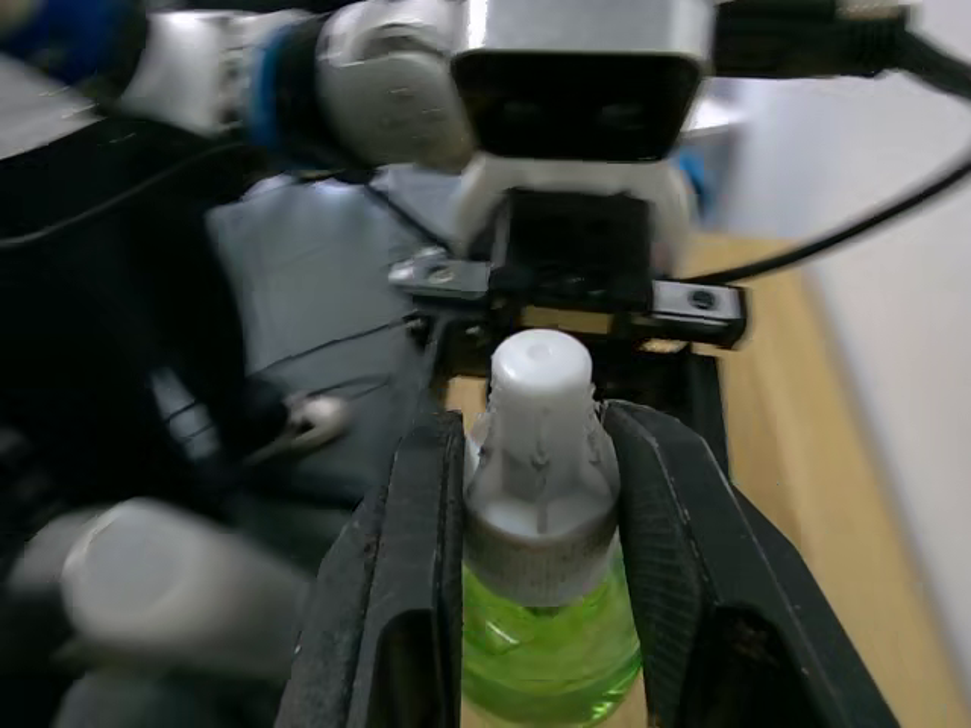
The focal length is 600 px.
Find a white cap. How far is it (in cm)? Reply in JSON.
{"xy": [543, 486], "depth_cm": 8.3}
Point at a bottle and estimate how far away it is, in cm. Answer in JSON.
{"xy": [551, 648], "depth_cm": 10.2}
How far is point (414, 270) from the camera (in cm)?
15.1
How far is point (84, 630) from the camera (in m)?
0.316
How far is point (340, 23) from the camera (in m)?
0.219
